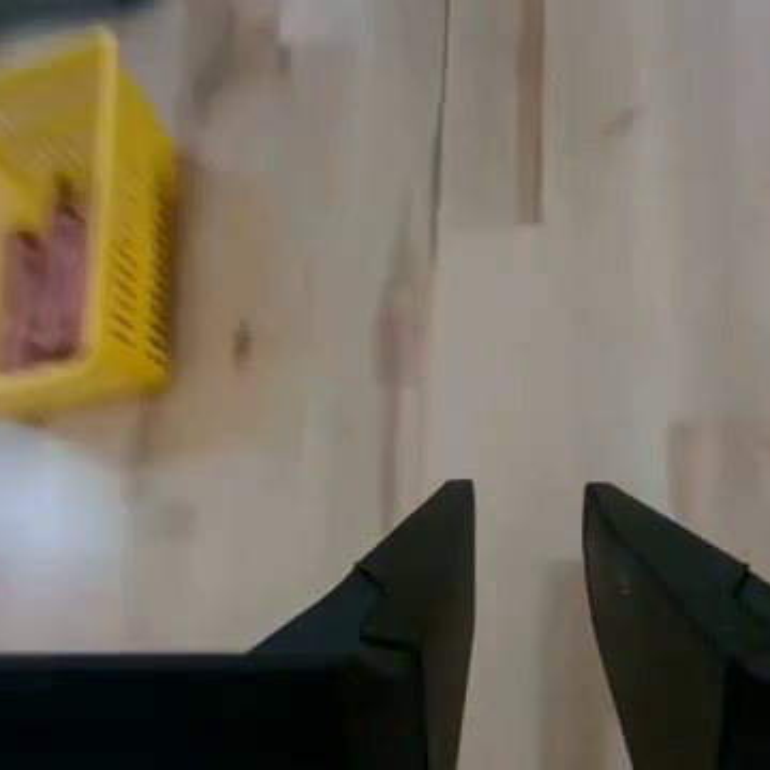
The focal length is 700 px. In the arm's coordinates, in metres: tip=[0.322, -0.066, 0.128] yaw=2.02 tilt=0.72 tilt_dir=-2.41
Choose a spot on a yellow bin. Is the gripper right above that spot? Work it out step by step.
Yellow bin: at (45, 120)
Going straight down, the gripper lands at: (597, 576)
Error right in the image ≈ -0.234 m
Error up in the image ≈ 0.205 m
Image right, in the arm's axes = (cos(yaw), sin(yaw)) = (cos(2.02), sin(2.02)) = (-0.434, 0.901)
Image up, in the arm's axes = (-sin(yaw), cos(yaw)) = (-0.901, -0.434)
Move = error right * image right + error up * image up = -0.234 * (-0.434, 0.901) + 0.205 * (-0.901, -0.434) = (-0.083, -0.300) m
Target = tip + move = (0.322, -0.066) + (-0.083, -0.300) = (0.239, -0.366) m
Length of the move = sqrt((-0.083)^2 + (-0.300)^2) = 0.311 m
Lined up (within 0.02 m)? 0.311 >= 0.02, so no
